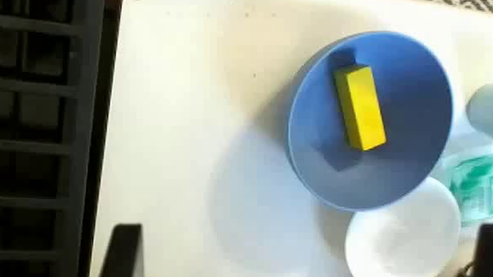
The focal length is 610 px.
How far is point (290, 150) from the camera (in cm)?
55.7
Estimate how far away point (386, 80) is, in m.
0.576
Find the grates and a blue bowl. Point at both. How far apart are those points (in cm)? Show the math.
Grates: at (7, 197), depth: about 52.7 cm
Blue bowl: at (408, 122), depth: about 57.4 cm
Difference across the image: about 36.7 cm
Depth difference = 57.4 - 52.7 = 4.7 cm
Total distance = sqrt(difference across the image^2 + depth difference^2) = sqrt(36.7^2 + 4.7^2) = 37.0 cm
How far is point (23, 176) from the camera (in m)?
0.539
